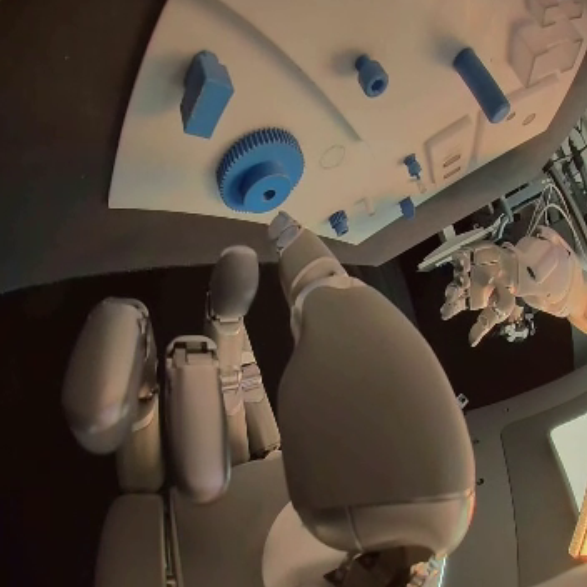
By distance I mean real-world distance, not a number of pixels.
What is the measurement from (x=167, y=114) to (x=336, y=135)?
0.112m

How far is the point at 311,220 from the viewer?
258 millimetres

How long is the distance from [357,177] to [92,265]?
0.254m

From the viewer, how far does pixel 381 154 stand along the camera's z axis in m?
0.187

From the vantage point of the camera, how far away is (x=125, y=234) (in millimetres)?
147

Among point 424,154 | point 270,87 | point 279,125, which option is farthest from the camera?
point 424,154

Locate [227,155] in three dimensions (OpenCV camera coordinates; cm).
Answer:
(-3.9, -6.9, 12.7)

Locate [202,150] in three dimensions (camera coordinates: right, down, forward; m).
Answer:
(-0.053, -0.070, 0.120)

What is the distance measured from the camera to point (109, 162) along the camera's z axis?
0.094 meters

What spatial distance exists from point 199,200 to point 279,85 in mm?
89

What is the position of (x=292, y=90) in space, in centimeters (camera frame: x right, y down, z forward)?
(0.0, -9.0, 10.7)

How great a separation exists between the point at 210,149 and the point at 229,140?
0.46 inches

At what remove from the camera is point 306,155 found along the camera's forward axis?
15.9 cm

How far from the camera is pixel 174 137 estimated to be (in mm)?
103

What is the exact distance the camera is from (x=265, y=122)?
0.120 meters

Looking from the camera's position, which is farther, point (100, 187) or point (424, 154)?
point (424, 154)

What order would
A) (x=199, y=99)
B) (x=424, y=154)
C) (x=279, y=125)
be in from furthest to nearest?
(x=424, y=154) > (x=279, y=125) > (x=199, y=99)

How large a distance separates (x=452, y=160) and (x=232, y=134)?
0.252 metres

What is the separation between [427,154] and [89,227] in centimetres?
30.9

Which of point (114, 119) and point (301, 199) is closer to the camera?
point (114, 119)

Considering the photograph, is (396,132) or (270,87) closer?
(270,87)

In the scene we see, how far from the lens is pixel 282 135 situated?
0.127m

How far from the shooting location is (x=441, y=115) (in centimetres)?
15.4
